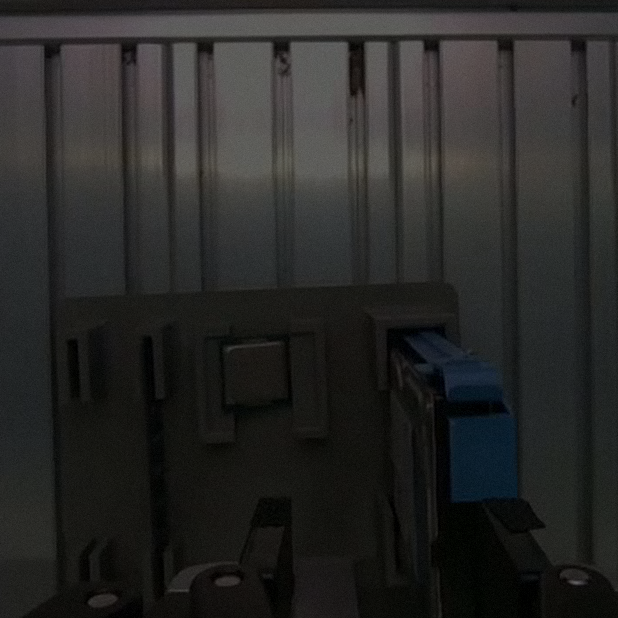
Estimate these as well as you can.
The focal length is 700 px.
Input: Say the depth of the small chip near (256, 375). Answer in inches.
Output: Its depth is about 14 in.
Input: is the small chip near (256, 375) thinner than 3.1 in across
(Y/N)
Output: Y
